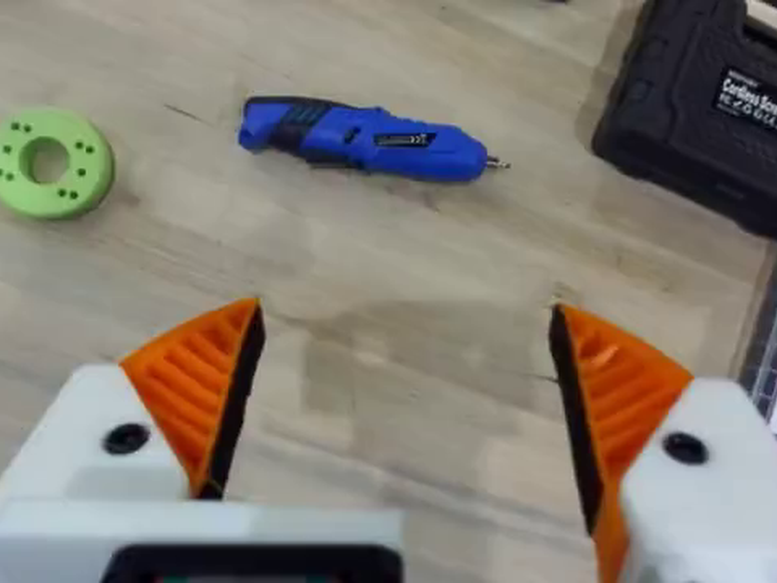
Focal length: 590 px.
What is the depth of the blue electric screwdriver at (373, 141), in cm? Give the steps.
Real span: about 5.0 cm
Endpoints: (370, 170), (378, 109)
Span in the image = sqrt((378 - 370)^2 + (170 - 109)^2) = 62 px
Depth = focal length * real span / span in the image = 590 * 5.0 / 62 = 47.6 cm
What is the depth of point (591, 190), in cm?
54.4
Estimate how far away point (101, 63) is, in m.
0.492
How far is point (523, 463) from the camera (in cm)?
52.0
